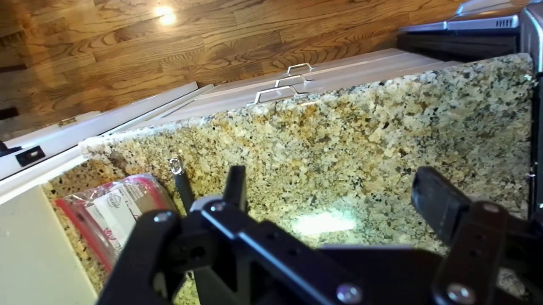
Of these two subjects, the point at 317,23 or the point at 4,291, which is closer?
the point at 4,291

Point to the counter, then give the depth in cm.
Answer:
[360,127], 50.4 cm

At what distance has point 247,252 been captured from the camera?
91mm

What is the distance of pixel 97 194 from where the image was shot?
1.780ft

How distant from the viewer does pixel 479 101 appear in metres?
0.463

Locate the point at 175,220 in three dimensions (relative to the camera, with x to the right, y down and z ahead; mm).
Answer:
(-34, 23, 107)

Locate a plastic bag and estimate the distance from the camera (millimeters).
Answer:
(119,208), 545 millimeters

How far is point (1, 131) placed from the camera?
1.824 m

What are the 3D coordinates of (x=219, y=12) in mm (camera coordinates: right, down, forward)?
(-238, -627, 1385)

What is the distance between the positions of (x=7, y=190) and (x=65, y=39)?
4.509ft

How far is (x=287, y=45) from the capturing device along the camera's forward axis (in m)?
1.386

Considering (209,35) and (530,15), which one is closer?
(530,15)

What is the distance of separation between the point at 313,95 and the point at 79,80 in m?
1.584

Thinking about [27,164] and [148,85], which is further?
[148,85]

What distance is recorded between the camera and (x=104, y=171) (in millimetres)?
612

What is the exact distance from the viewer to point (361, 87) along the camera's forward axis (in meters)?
0.490

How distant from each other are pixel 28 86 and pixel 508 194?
2.124 m

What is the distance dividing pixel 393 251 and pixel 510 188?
534 mm

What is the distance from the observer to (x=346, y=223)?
0.571 meters
